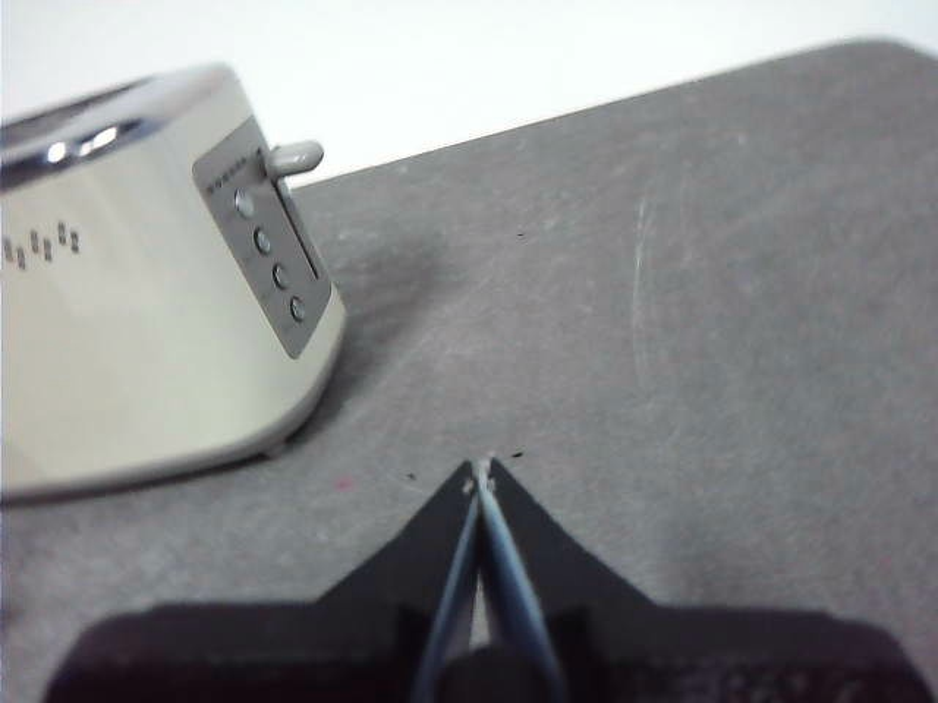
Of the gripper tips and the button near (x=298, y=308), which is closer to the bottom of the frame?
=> The gripper tips.
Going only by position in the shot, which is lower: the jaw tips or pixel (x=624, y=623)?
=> Pixel (x=624, y=623).
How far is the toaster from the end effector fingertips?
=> 23.3 cm.
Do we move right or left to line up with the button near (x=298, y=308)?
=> Left.
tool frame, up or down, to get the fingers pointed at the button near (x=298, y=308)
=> Down.
